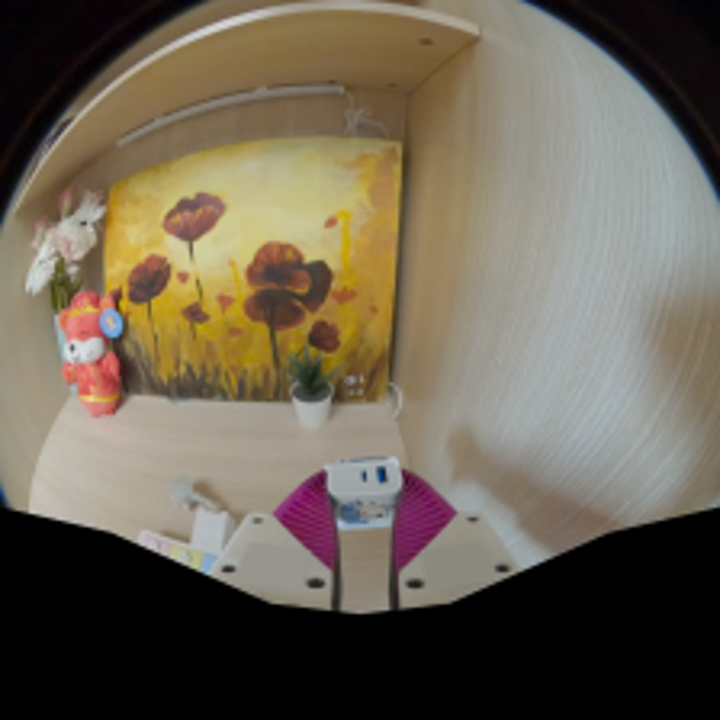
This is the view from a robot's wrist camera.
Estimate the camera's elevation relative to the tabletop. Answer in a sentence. The camera is at 31.4 centimeters.
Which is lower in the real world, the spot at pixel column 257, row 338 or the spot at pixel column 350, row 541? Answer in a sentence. It's the spot at pixel column 350, row 541.
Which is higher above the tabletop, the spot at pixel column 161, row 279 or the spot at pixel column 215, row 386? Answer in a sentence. It's the spot at pixel column 161, row 279.
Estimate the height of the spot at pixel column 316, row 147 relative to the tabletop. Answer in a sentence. It's 37.6 centimeters up.
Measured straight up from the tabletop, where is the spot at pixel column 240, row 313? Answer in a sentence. Its height is 14.9 centimeters.
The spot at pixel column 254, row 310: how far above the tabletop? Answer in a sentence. Its height is 15.2 centimeters.
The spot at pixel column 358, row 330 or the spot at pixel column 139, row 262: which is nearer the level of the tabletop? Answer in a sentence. It's the spot at pixel column 358, row 330.
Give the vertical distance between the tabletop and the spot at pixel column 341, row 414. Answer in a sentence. It's 0.0 centimeters up.
